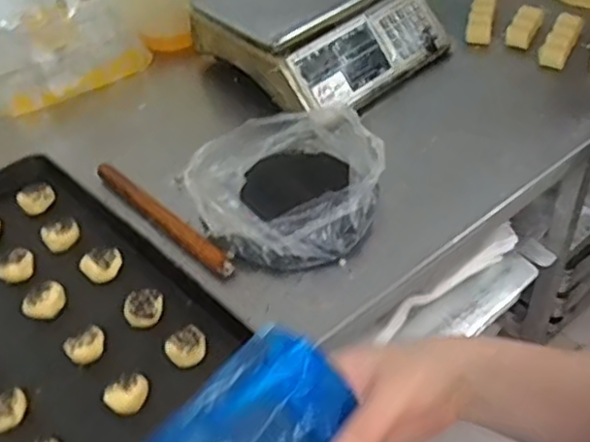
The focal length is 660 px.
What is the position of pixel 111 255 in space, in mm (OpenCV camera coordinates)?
(-230, 44, 865)

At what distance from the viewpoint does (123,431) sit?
2.488 feet

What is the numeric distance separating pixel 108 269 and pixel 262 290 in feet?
0.652

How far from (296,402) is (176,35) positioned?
1003 millimetres

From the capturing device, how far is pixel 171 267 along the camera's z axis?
2.820 ft

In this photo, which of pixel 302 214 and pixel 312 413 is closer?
pixel 312 413

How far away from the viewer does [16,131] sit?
1173mm

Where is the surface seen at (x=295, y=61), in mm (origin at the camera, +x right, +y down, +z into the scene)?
(3, -244, 1024)

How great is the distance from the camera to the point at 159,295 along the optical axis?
819 mm

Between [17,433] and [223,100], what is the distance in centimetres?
66.6

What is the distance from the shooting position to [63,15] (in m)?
1.103

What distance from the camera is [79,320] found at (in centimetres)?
82.2

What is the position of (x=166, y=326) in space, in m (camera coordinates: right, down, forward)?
(-0.155, 0.129, 0.825)

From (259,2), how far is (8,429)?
730mm

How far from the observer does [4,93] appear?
113.9cm

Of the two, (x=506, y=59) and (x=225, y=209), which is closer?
(x=225, y=209)

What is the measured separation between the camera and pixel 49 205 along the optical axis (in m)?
0.974

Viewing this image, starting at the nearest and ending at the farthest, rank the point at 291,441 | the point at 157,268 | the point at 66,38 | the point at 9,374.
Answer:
the point at 291,441
the point at 9,374
the point at 157,268
the point at 66,38

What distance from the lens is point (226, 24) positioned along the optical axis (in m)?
1.082

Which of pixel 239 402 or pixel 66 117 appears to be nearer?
pixel 239 402

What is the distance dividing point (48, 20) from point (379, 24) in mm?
528

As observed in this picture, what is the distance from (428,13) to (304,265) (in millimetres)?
562

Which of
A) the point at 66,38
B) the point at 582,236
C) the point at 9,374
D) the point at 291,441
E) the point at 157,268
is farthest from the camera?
the point at 582,236
